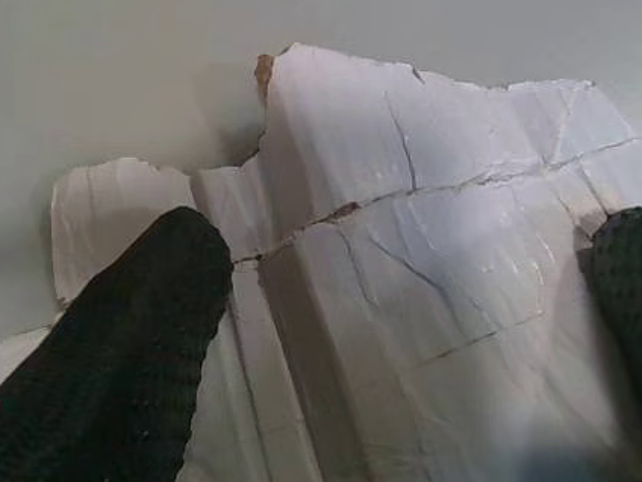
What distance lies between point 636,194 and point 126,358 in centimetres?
8.7

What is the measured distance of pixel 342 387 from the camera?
3.34 inches

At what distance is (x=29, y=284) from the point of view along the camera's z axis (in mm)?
121

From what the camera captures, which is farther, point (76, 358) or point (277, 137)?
point (277, 137)

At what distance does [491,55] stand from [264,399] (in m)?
0.09

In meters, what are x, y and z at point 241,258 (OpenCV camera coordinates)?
(-0.013, 0.003, 0.107)

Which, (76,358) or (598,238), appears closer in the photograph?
(76,358)

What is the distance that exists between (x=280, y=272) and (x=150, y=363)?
0.03 m

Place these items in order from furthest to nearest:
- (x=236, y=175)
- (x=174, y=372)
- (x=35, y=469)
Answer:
(x=236, y=175) > (x=174, y=372) > (x=35, y=469)

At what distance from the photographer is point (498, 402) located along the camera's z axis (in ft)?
0.26

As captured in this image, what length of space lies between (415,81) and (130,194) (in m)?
0.06

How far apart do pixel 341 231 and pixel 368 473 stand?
34mm

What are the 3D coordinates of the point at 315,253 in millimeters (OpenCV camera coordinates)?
(-1, 2, 93)

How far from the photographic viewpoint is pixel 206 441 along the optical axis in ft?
0.31

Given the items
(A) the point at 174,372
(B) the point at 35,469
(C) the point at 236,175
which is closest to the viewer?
(B) the point at 35,469

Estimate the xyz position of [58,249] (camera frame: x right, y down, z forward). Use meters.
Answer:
(-0.047, 0.001, 0.114)

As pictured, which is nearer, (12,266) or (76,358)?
(76,358)

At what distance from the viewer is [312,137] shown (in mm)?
100

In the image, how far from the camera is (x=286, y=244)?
0.326ft

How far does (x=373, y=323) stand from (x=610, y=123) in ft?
0.21

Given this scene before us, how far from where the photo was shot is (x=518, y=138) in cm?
10.6

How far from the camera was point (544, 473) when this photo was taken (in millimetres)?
78

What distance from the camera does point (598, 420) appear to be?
0.08 metres
